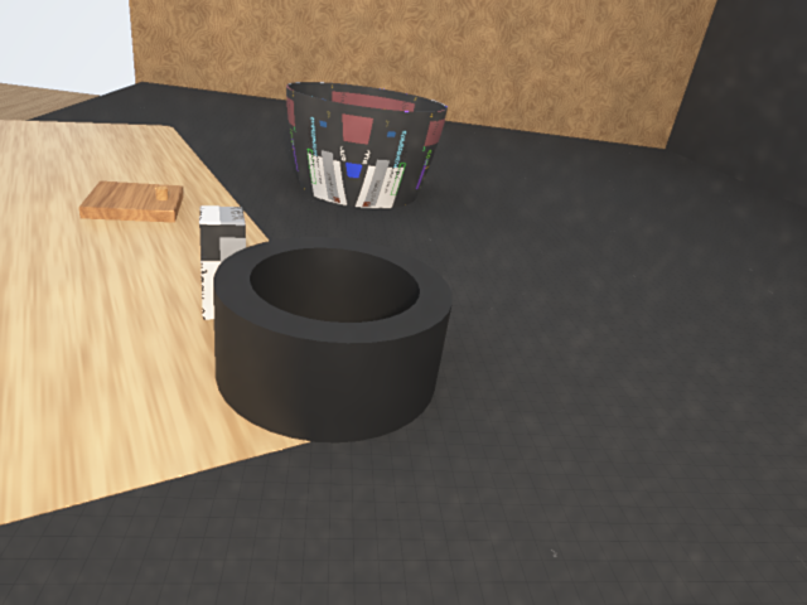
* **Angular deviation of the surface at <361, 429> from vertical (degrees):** 0 deg
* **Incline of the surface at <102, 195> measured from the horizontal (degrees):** 0 deg
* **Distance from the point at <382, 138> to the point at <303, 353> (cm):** 30.6 cm
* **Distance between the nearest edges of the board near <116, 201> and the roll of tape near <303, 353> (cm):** 16.1 cm
